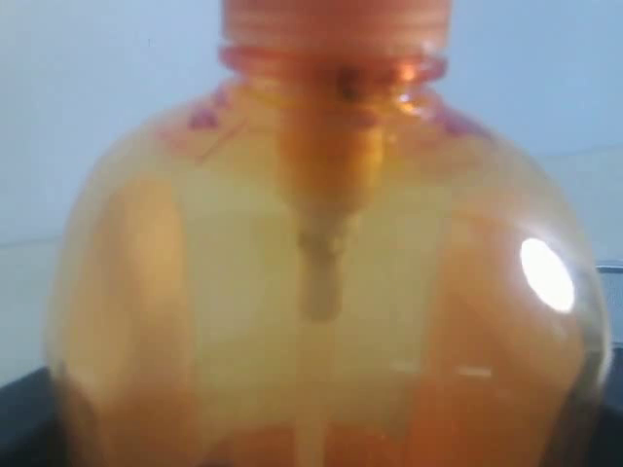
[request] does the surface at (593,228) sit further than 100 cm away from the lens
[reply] no
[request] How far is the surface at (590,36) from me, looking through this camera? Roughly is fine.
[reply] 50 cm
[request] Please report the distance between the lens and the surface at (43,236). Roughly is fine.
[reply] 50 cm
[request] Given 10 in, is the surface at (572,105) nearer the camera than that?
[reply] no
